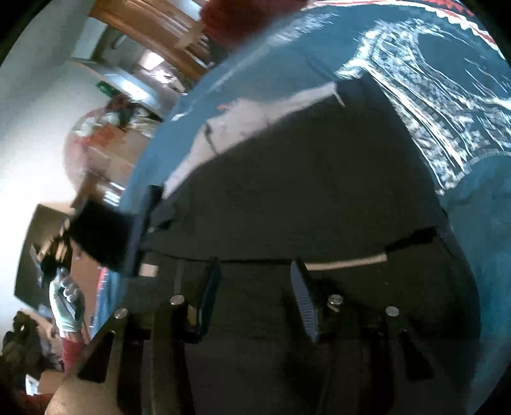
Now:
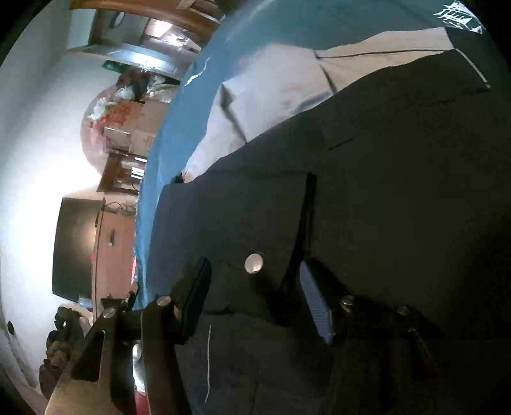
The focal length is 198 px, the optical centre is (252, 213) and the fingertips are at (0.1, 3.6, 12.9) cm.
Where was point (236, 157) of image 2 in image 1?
[212, 163]
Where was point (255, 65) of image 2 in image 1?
[229, 111]
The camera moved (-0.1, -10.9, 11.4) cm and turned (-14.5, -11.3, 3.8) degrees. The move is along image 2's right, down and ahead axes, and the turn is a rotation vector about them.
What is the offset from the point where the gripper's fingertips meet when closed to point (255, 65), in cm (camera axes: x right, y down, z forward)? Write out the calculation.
Same point in image 1: (229, 111)
Lens distortion: too large to triangulate
Depth ≈ 19.1 cm
Right of the camera ≈ 0.3 cm
Down from the camera ≈ -17.9 cm
From the fingertips = (right, down, depth) - fingertips = (0.3, -17.9, 19.1) - (0.1, 3.6, 12.9) = (0.2, -21.5, 6.2) cm
Between the fingers? no
